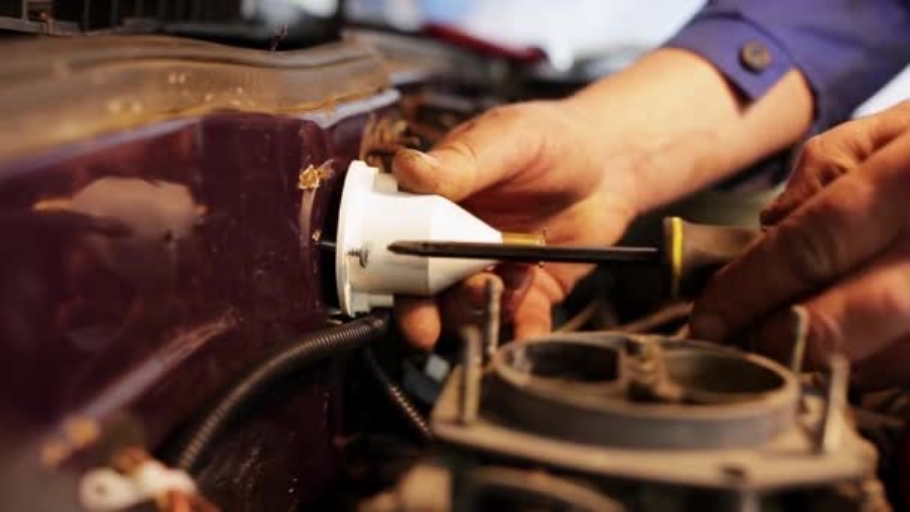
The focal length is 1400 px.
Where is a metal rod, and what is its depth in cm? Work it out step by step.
Position in the image: (527, 253)
Edge pixels: (389, 247), (659, 256)
Size in the image = √((659 − 389)² + (256 − 247)²) = 270 px
Actual size ≈ 12.8 cm
Depth = focal length × actual size ÷ size in the image = 1400 × 12.8 ÷ 270 = 66.4 cm
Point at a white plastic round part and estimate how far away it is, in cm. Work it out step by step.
Position in the image: (388, 226)
Edge pixels: (336, 240), (500, 241)
Size in the image = √((500 − 336)² + (241 − 240)²) = 164 px
Actual size ≈ 8.1 cm
Depth = focal length × actual size ÷ size in the image = 1400 × 8.1 ÷ 164 = 69.1 cm
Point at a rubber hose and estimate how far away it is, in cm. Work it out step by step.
Position in the image: (274, 373)
Edge pixels: (174, 463), (386, 315)
Size in the image = √((386 − 174)² + (463 − 315)²) = 259 px
Actual size ≈ 11.3 cm
Depth = focal length × actual size ÷ size in the image = 1400 × 11.3 ÷ 259 = 61.1 cm
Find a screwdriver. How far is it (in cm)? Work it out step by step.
Position in the image: (669, 256)
Edge pixels: (388, 247), (756, 238)
Size in the image = √((756 − 388)² + (247 − 238)²) = 368 px
Actual size ≈ 17.4 cm
Depth = focal length × actual size ÷ size in the image = 1400 × 17.4 ÷ 368 = 66.2 cm
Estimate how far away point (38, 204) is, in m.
0.502
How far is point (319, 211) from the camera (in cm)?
68.2
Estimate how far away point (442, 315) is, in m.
0.769
